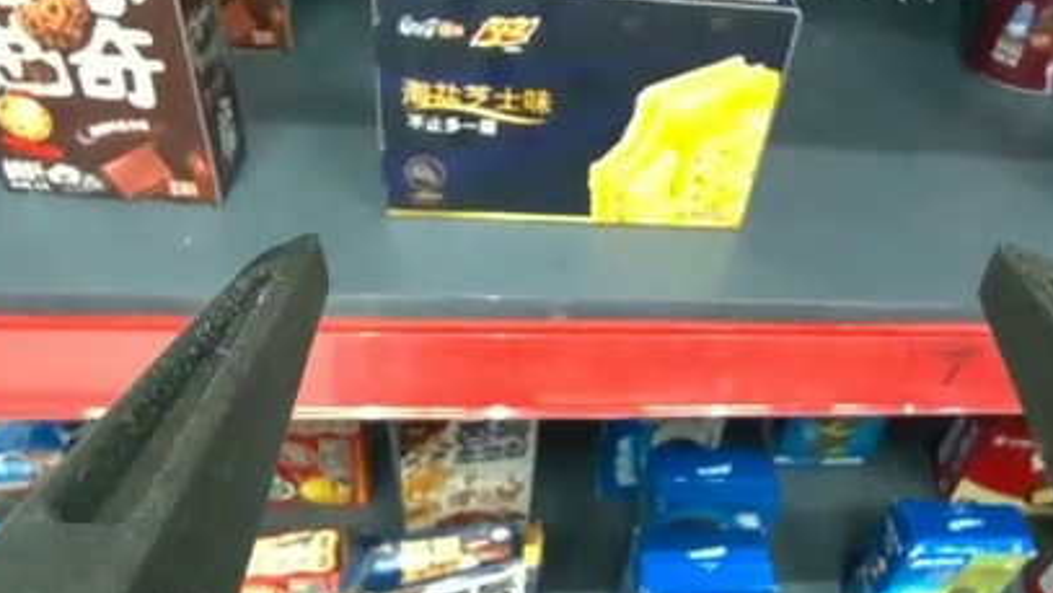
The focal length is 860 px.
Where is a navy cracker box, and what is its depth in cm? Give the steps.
Pixel: (578, 76)
Edges: (378, 79), (775, 111)
Size in pixels = √((775 − 378)² + (111 − 79)²) = 398 px
Real size ≈ 16.0 cm
Distance = focal length × real size / size in pixels = 860 × 16.0 / 398 = 34.6 cm
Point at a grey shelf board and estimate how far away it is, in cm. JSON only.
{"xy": [924, 167], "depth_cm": 46.3}
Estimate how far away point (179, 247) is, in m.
0.345
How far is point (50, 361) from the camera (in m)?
0.320
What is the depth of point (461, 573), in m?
0.537
